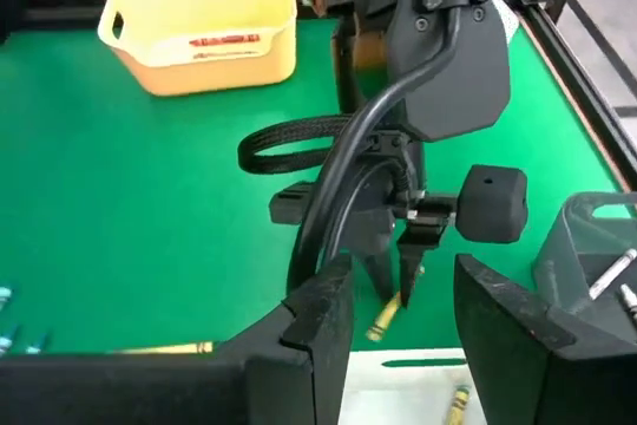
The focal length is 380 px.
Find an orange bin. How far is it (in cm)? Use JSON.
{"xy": [195, 46], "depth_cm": 49.3}
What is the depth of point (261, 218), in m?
0.360
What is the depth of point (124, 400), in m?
0.034
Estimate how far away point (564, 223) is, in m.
0.271
